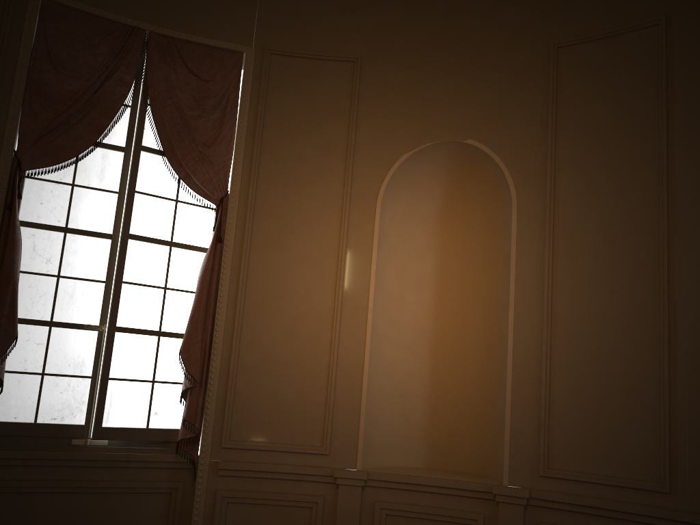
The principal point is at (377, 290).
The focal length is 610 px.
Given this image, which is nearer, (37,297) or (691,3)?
(691,3)

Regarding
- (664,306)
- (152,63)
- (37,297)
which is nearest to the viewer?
(664,306)

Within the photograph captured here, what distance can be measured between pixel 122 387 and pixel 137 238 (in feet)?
3.24

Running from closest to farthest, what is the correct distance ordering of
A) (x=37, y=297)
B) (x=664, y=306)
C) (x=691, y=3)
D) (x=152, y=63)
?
1. (x=664, y=306)
2. (x=691, y=3)
3. (x=37, y=297)
4. (x=152, y=63)

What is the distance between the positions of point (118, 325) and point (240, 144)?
1.47 metres

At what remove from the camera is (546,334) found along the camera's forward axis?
3736 millimetres

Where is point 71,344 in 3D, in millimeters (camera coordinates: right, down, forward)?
(-1982, 352, 3919)

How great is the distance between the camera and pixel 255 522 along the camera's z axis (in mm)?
3875

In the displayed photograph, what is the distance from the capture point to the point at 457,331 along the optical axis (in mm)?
4409

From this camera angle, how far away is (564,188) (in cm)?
387

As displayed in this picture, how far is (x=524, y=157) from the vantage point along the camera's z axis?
13.2 feet

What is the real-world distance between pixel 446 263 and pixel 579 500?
6.12ft

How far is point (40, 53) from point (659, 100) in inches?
151

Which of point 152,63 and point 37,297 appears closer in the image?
point 37,297

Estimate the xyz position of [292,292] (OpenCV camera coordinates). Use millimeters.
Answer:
(-584, 16, 4127)

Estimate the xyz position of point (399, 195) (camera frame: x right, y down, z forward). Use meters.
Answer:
(0.16, -0.69, 4.43)

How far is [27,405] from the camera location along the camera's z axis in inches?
149

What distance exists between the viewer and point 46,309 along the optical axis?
3.89 meters

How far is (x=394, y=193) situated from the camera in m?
4.38

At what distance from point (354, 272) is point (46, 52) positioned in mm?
2403

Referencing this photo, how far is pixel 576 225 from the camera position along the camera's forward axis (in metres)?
3.79

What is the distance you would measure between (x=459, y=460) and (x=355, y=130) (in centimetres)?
243

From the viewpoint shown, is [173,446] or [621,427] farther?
[173,446]
